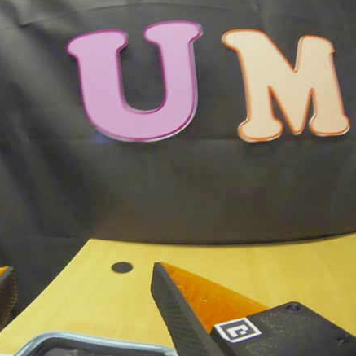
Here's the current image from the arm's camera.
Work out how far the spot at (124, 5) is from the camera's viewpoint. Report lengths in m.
0.506 meters
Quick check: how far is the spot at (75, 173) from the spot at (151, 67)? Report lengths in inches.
14.1 inches
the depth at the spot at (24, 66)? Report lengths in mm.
538 millimeters
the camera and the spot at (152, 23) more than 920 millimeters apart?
no
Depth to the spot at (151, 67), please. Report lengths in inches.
21.6 inches
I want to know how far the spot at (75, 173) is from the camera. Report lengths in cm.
63.3 centimeters
